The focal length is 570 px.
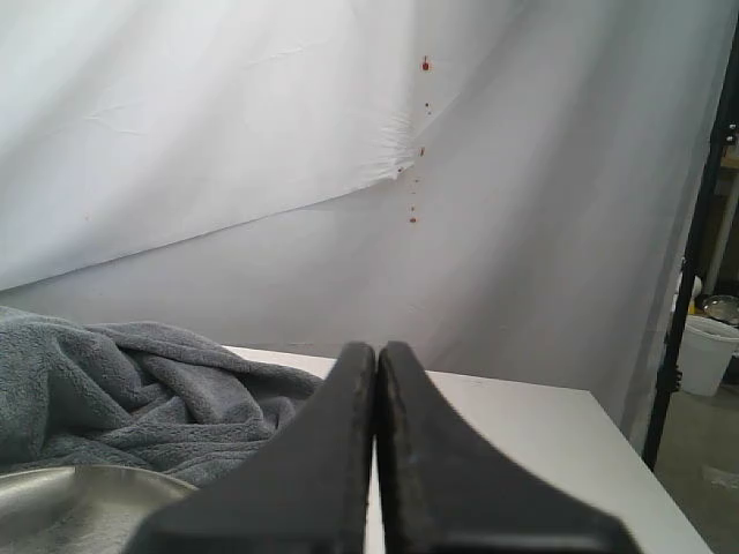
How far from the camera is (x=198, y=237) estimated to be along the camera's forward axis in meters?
0.961

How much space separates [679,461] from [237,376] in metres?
2.080

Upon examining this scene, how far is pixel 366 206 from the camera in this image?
3.175ft

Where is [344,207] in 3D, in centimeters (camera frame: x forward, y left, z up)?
(96.6, 4.1, 7.9)

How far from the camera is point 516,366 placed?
104.0cm

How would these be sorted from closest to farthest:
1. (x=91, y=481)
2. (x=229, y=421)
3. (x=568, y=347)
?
(x=91, y=481) < (x=229, y=421) < (x=568, y=347)

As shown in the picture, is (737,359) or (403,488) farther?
(737,359)

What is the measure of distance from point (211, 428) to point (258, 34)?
2.108ft

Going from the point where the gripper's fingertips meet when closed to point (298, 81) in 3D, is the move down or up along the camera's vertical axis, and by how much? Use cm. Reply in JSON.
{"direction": "up", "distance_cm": 31.0}

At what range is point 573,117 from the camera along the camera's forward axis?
945 mm

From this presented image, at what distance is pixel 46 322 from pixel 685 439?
96.26 inches

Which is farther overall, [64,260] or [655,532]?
[64,260]

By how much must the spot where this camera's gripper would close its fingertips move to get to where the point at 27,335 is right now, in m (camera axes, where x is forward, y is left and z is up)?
(0.302, 0.253, -0.026)

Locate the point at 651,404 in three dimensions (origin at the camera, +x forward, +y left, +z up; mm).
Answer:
(1065, -525, -280)

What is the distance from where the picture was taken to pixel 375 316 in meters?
1.014

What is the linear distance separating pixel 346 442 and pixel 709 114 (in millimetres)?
1057

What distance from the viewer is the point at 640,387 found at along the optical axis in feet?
3.468

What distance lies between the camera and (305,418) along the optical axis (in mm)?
84

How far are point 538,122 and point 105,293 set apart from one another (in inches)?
30.76

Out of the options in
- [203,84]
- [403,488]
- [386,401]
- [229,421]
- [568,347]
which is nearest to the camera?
[403,488]

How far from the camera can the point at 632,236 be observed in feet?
3.238

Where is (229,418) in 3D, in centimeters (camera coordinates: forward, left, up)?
(51.2, 12.5, -14.8)

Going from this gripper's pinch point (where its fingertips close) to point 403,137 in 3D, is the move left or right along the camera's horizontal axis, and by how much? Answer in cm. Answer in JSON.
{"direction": "right", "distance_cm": 5.6}

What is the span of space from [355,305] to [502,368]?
0.970 ft

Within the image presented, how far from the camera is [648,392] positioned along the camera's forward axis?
105.6 cm

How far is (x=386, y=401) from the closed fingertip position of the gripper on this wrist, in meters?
0.026
